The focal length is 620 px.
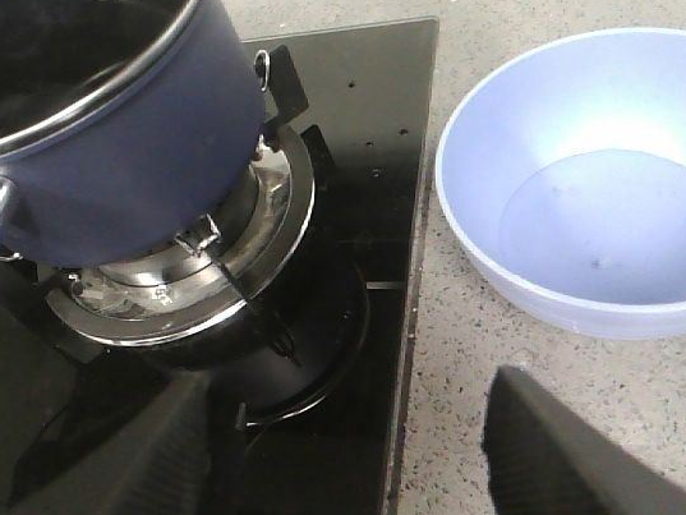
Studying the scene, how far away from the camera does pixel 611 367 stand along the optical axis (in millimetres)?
278

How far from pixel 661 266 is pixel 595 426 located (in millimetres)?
82

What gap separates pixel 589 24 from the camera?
400mm

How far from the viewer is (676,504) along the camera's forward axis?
0.234 ft

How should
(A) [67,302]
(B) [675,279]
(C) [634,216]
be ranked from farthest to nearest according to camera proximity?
(A) [67,302], (C) [634,216], (B) [675,279]

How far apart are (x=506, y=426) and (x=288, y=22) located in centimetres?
45.3

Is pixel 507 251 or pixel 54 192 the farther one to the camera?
pixel 507 251

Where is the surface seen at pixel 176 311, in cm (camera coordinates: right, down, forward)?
(-9.1, 2.9, 34.6)

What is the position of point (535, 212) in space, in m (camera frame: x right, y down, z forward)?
(0.100, -0.023, 0.323)

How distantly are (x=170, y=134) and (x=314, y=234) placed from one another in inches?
4.55

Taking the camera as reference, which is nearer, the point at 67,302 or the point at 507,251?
the point at 507,251

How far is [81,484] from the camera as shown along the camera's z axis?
0.257 ft

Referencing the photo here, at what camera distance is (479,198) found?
12.12 inches

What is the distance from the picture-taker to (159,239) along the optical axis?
296 millimetres

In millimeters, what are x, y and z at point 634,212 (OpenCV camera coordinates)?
(144, -22, 309)

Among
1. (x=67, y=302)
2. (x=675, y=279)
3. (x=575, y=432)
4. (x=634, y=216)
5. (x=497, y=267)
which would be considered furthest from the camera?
(x=67, y=302)

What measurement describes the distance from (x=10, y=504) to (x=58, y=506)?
0.288m

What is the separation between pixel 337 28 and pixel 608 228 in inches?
10.30

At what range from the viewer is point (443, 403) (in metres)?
0.290

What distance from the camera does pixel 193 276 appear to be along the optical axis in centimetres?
35.3

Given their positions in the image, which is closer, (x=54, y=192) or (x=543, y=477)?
(x=543, y=477)

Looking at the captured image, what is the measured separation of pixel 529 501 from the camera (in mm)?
95

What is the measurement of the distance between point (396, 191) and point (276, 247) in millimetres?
76
